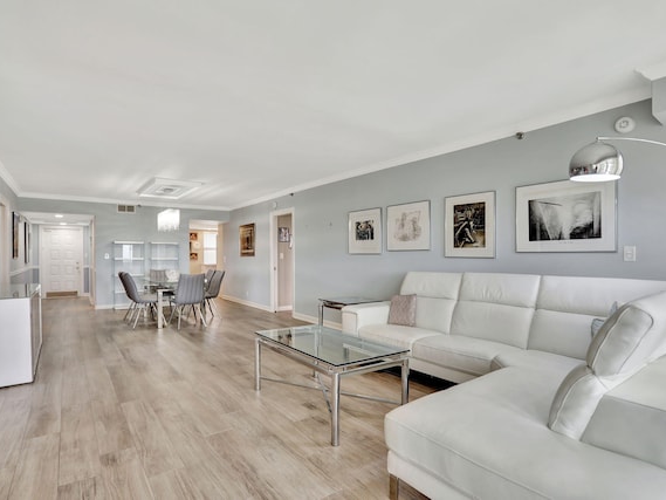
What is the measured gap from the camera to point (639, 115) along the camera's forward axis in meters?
2.76

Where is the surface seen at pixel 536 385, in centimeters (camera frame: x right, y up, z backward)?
(105, -70, -196)

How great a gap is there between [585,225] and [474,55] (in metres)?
1.70

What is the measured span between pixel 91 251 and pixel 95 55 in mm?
8038

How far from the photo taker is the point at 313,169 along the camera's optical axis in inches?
210

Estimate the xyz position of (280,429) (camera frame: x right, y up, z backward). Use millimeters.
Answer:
(-345, -1178, -2534)

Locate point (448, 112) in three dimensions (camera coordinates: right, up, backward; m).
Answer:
(0.98, 1.16, -3.23)

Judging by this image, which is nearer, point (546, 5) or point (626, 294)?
point (546, 5)

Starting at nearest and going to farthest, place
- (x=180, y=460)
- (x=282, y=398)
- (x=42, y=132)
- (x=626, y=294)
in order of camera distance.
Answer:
(x=180, y=460) → (x=626, y=294) → (x=282, y=398) → (x=42, y=132)

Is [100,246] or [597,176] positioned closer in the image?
[597,176]

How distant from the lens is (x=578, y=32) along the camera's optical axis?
2.06 m

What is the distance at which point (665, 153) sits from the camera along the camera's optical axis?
2.67 meters

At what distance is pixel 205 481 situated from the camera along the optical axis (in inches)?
77.4

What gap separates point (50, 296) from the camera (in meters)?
10.4

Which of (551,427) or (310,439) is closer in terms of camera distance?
(551,427)

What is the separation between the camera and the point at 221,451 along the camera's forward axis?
226 centimetres

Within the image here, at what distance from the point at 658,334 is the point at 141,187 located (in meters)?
6.94

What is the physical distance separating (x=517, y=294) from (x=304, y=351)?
6.09 feet

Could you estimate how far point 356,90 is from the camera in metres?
2.80

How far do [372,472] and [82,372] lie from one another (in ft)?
10.3

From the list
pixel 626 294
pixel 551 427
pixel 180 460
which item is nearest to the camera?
pixel 551 427

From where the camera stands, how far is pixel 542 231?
333cm

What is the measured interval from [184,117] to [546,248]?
131 inches
